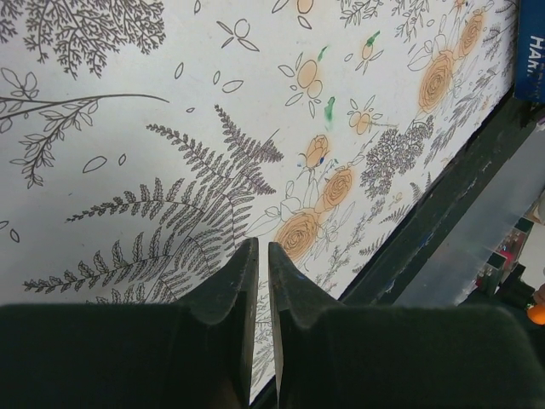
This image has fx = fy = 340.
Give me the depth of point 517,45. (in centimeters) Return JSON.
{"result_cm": 28.1}
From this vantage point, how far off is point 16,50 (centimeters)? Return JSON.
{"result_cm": 8.8}
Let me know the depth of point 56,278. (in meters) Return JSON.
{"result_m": 0.124}
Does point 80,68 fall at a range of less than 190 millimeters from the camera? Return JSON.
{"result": true}
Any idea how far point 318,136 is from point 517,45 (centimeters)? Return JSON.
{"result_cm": 23.5}
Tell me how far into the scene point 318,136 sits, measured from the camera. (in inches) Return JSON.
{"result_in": 7.1}
